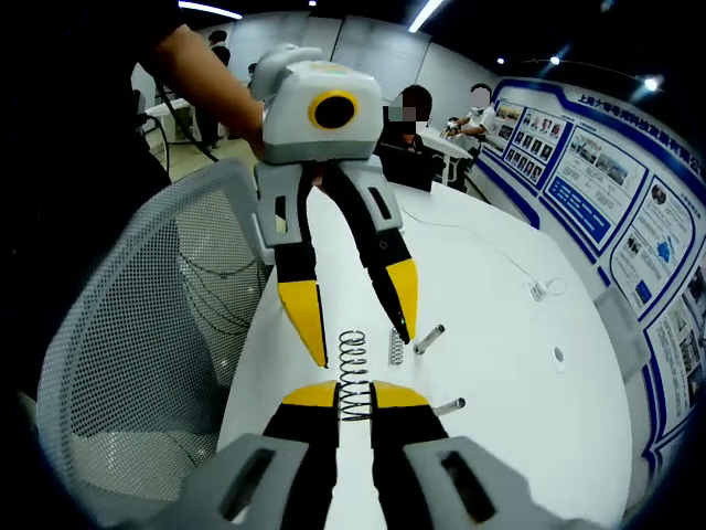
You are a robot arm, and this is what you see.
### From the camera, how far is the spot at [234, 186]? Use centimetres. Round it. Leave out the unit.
26

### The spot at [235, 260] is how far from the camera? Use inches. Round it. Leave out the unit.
11

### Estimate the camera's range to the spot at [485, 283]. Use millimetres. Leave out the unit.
439

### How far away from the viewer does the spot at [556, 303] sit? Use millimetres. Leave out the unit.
482

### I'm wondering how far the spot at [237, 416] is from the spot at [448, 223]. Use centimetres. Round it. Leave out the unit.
61

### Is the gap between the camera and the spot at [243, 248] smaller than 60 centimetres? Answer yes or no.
yes

